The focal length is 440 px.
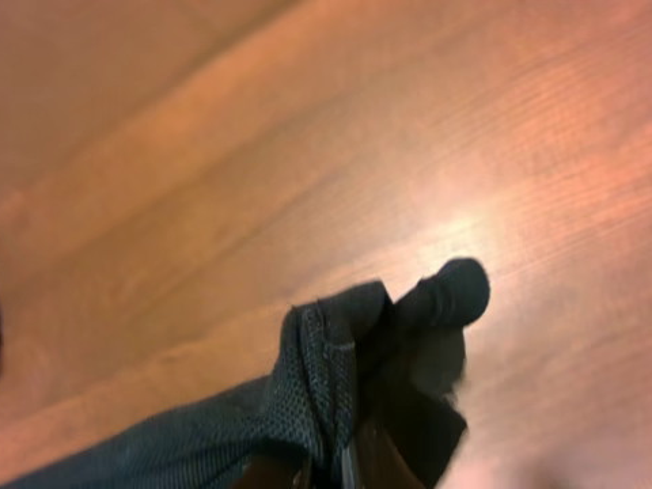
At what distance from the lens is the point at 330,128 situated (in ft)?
1.842

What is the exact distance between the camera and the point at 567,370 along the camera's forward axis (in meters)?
0.426

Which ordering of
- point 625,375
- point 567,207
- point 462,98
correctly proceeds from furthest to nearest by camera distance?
point 462,98 > point 567,207 > point 625,375

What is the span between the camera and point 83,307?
2.145 ft

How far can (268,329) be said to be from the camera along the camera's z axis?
1.783 feet

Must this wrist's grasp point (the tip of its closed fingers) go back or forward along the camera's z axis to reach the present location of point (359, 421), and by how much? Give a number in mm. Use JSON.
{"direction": "back", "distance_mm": 23}

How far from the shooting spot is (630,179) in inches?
17.08

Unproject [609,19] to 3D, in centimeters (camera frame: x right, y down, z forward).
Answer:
(30.4, -24.1, 46.7)

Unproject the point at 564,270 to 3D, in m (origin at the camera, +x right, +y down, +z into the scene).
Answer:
(0.240, 0.027, 0.441)

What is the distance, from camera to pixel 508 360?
0.445 metres

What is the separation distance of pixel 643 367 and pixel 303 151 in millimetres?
431

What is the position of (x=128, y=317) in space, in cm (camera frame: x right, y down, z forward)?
(-27.9, 10.3, 62.2)

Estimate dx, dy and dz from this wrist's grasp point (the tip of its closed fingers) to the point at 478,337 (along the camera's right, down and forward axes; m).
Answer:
(0.159, 0.062, 0.363)

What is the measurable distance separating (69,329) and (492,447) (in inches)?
23.45

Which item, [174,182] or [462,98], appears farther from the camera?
[174,182]

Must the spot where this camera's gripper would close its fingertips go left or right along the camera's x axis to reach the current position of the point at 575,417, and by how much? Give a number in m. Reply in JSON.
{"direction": "right", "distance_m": 0.238}

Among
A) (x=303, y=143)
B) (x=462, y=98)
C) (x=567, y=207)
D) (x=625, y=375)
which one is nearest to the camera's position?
(x=625, y=375)

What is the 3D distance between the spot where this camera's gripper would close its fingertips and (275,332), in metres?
0.456

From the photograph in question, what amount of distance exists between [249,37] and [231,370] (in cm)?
46.2

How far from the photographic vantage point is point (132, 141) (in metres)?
0.677

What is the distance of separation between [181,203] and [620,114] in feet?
1.776

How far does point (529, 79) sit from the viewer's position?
0.485 metres

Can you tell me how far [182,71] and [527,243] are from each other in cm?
53.0

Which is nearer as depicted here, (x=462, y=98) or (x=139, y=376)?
(x=462, y=98)

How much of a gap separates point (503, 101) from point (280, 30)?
32.3 centimetres

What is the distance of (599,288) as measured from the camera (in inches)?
16.83

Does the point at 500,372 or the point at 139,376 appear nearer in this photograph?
the point at 500,372
